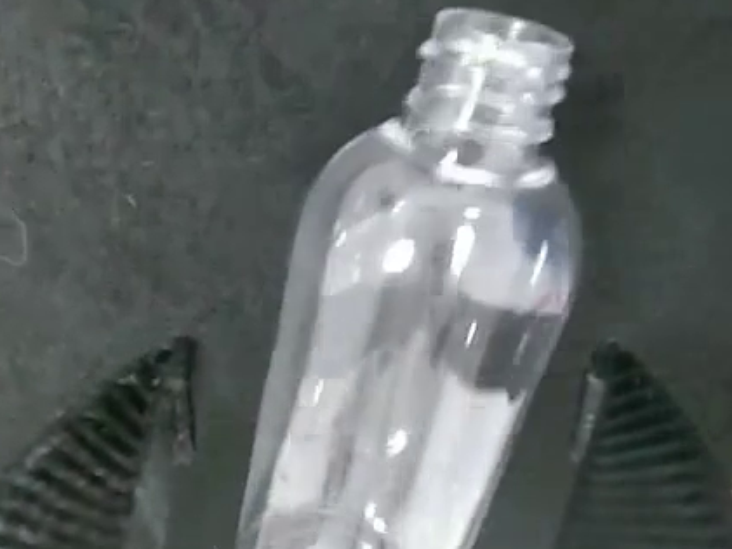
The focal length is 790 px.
How far into the scene is the point at column 555, row 386, counting from the camera? No need to be exact.

157 millimetres

Is the separation between the point at column 684, row 292 and the camera under 80 millimetres? (yes/no)

no

how far away is the point at column 59, row 186 from the camera in this shot
No need to be exact.

133 millimetres

